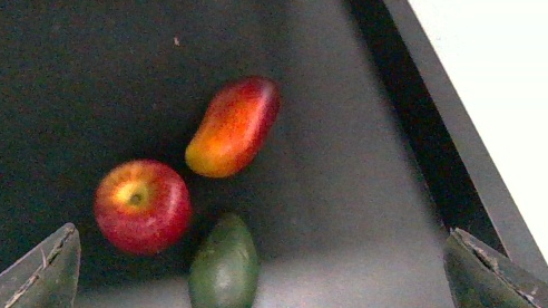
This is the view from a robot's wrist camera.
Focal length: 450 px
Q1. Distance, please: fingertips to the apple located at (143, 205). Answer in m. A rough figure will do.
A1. 0.27 metres

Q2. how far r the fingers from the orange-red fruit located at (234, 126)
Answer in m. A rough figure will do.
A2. 0.31 metres

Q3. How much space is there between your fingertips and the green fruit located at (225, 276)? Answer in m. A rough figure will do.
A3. 0.25 metres

